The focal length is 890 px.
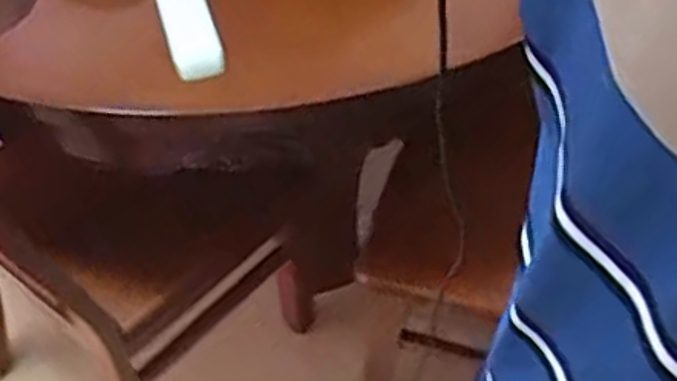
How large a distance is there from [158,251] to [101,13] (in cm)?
29.4

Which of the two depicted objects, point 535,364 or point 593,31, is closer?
point 593,31

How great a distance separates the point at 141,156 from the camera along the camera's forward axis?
1006 millimetres

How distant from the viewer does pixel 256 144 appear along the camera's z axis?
981mm

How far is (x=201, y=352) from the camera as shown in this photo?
1.486 m

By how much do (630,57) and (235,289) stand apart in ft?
3.592

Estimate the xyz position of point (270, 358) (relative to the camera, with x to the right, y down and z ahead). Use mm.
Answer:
(-118, 294, 1529)

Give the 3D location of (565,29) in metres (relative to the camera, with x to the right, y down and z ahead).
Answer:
(0.088, -0.062, 0.365)

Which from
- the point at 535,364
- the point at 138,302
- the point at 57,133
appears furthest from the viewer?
the point at 138,302

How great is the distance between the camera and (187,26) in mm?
956

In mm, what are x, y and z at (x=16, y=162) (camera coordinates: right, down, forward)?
(-342, -31, 914)

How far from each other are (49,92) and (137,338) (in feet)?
1.128

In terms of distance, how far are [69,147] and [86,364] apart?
723 mm

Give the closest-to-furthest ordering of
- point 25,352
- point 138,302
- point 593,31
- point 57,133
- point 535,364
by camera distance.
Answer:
1. point 593,31
2. point 535,364
3. point 57,133
4. point 138,302
5. point 25,352

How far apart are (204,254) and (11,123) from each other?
35.5 centimetres

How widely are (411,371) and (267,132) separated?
624 millimetres

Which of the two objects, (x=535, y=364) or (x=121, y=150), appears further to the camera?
(x=121, y=150)

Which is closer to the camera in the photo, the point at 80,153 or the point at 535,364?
the point at 535,364

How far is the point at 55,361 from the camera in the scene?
1.532 meters

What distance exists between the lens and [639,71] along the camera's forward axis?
11.83 inches

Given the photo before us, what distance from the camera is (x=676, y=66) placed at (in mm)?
283

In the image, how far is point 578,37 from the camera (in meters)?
0.355

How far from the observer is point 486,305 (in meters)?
1.040
